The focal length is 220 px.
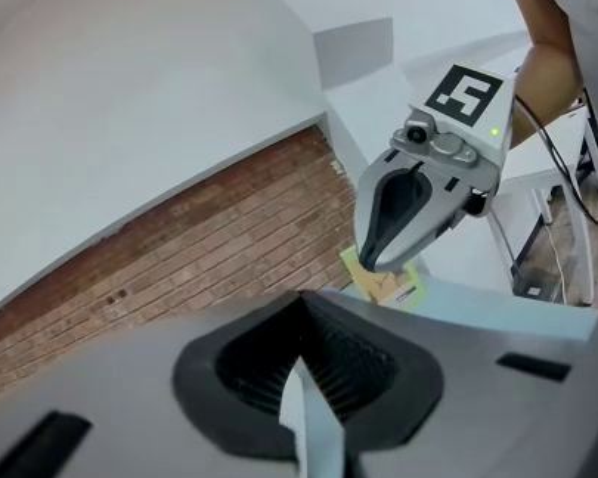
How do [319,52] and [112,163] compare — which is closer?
[319,52]

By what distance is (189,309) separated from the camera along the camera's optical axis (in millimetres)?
835

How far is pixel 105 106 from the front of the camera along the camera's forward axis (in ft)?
1.890

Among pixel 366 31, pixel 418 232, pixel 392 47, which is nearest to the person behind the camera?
pixel 418 232

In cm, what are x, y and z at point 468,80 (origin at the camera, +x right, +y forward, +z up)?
(14.7, 12.9, 12.5)

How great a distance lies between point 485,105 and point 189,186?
2.937ft

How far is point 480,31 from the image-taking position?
0.876 metres

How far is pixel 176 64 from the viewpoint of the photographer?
2.022 feet

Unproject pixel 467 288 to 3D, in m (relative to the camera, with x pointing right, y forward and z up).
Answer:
(0.442, 0.523, -0.151)

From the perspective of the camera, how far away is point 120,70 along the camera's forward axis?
568mm

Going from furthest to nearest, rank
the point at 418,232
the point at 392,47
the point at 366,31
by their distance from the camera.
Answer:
1. the point at 392,47
2. the point at 366,31
3. the point at 418,232

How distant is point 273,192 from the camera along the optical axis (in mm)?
864

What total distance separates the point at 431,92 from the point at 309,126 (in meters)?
0.805

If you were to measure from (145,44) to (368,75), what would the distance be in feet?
3.089

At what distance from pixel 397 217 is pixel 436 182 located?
50mm

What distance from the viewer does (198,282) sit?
2.741 ft

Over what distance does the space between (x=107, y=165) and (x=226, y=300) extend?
2.165 ft

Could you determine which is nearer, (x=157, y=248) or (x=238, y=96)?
(x=238, y=96)

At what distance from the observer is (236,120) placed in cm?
68.6

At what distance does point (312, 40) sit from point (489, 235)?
3.609ft

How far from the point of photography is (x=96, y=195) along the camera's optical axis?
0.610m

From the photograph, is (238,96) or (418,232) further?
(238,96)

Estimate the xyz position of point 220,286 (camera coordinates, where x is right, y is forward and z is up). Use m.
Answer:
(-0.299, 0.853, -0.192)
